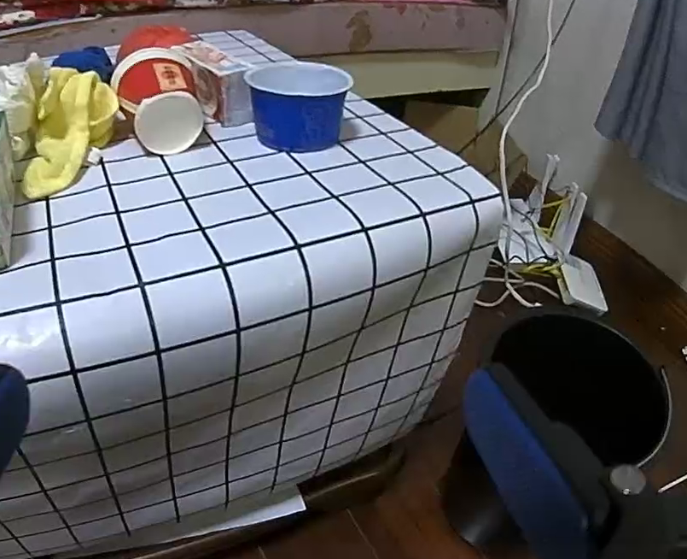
Does the point at (425,75) lie beyond 79 centimetres of the camera?
yep
How far from the camera would you say the point at (212,101) is? [centimetres] Roughly is fine.
around 41 centimetres
How much further from the camera does the point at (474,273) appear to be than the point at (46,91)? [centimetres] Roughly is fine.
around 8 centimetres
Could you tell me how far apart the point at (507,91) and the point at (31,18) really are? [centimetres] Roughly is fine.
around 105 centimetres
closest to cam between the point at (507,91) and the point at (320,497)?
the point at (320,497)
Find the depth of the point at (31,18). [centimetres] Roughly is fine.
around 58 centimetres
